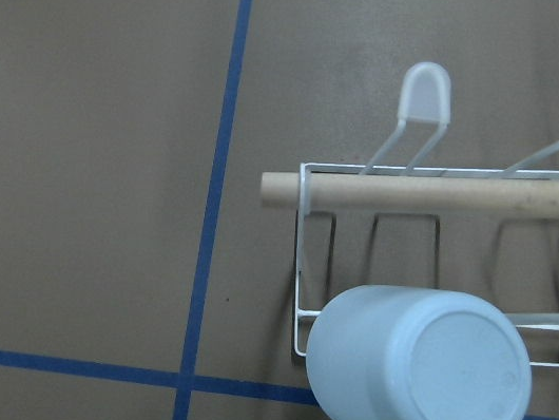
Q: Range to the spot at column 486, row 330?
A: 175 millimetres
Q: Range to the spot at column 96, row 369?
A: 330 millimetres
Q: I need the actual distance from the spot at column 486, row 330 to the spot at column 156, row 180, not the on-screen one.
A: 258 millimetres
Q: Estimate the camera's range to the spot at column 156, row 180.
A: 362 millimetres
